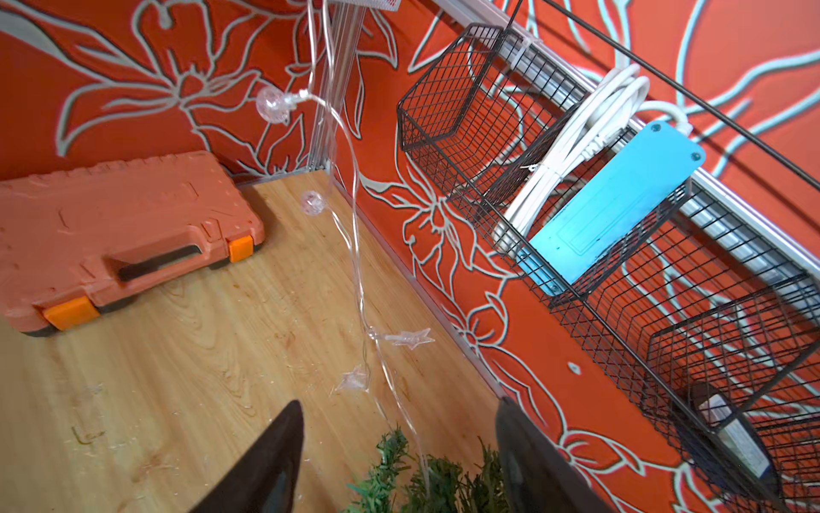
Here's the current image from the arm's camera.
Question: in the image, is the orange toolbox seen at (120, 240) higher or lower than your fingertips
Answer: higher

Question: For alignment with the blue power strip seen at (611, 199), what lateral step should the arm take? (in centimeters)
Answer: right: 17.9 cm

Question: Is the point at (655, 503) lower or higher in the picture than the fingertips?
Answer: lower

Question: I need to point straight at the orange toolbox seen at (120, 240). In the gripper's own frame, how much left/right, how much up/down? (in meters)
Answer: left: 0.358 m / down: 0.064 m

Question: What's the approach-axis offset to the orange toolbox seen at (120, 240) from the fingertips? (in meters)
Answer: 0.264 m

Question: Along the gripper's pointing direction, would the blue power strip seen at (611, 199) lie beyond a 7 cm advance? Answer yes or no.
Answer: yes

